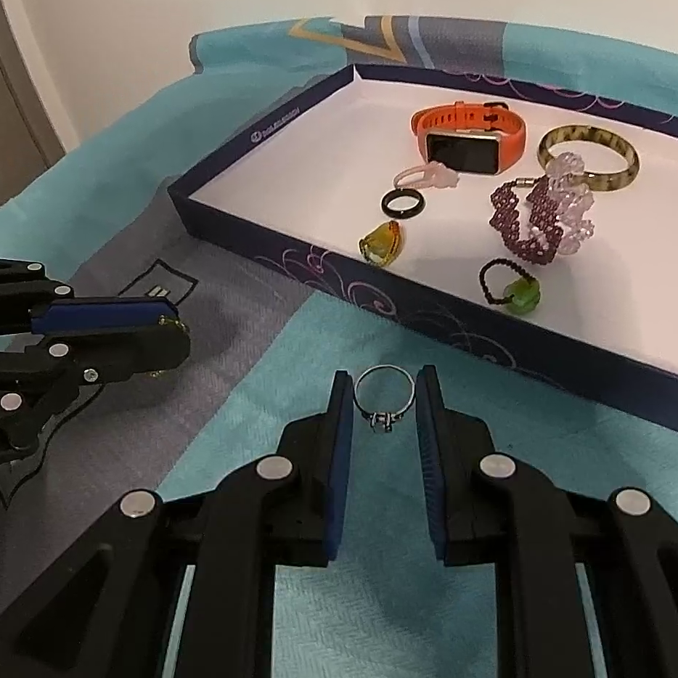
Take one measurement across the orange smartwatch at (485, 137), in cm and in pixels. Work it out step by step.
True size ≈ 6.2 cm
Endpoints: (417, 139), (526, 137)
Apparent size = √((526 − 417)² + (139 − 137)²) = 109 px
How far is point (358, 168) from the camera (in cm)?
26.6
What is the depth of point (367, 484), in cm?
13.6
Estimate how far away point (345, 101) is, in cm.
33.1
